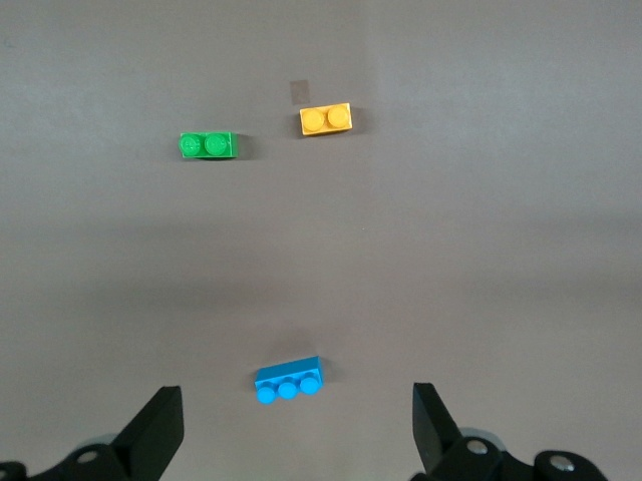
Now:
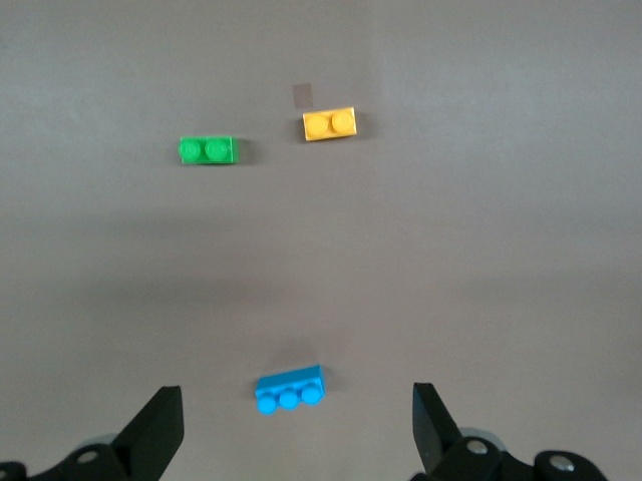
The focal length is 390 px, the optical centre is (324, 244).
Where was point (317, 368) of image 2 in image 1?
[315, 359]
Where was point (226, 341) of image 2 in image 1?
[225, 333]
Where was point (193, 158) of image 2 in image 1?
[193, 153]
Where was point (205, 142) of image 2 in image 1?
[204, 137]
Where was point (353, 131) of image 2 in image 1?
[349, 126]
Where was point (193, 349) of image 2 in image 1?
[193, 341]
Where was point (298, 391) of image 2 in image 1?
[297, 381]
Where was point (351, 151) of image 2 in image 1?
[347, 146]
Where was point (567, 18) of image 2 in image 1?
[557, 15]
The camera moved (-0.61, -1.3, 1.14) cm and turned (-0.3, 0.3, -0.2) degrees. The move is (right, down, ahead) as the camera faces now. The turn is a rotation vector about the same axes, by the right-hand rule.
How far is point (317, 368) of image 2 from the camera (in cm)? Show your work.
Match in image 1: (315, 359)
Lens distortion: small
With the camera's turn undone = (315, 359) rotated by (0.3, -0.3, 0.2) degrees = (313, 357)
Disparity in y = 357 - 368 = -11 px
Pixels from centre = 357 - 244 = 113 px
Depth = (focal length · move down - pixels from centre · move ahead) / disparity = (390 · (-1.3) - 113 · 1.14) / (-11) = (-507 - 128.82) / (-11) = -635.82 / (-11) = 57.8 cm
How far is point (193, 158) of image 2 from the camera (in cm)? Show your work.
Match in image 1: (193, 153)
Lens distortion: small
With the camera's turn undone = (193, 153) rotated by (0.3, -0.3, 0.2) degrees = (191, 150)
Disparity in y = 150 - 158 = -8 px, too small to triangulate
Estimated depth ≈ 46.3 cm
